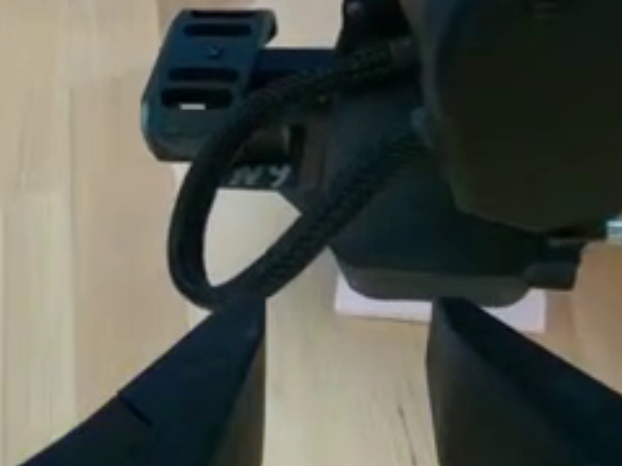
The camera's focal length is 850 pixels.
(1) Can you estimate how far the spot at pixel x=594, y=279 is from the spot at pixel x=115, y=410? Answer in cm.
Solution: 26.4 cm
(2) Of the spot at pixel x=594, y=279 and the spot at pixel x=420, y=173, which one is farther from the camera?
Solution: The spot at pixel x=594, y=279
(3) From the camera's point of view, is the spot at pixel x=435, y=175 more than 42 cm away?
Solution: Nope
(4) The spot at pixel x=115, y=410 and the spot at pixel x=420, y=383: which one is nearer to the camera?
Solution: The spot at pixel x=115, y=410
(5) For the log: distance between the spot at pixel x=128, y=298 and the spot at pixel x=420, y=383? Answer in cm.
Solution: 12.1 cm
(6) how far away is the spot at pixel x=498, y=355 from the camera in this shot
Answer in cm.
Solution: 8.5 cm
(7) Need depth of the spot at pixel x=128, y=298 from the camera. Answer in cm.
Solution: 34.1 cm
